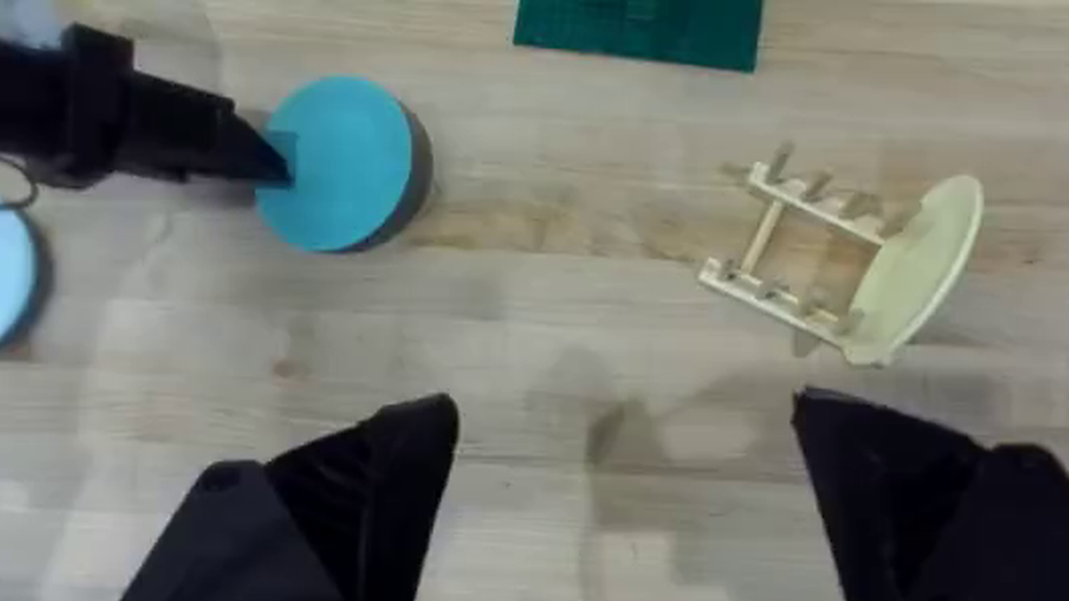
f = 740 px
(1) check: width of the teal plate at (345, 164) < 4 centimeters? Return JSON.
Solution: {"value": false}
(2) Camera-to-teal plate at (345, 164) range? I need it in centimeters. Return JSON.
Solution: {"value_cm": 46.7}
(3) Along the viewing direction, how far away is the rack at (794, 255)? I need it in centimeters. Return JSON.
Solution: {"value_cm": 46.8}
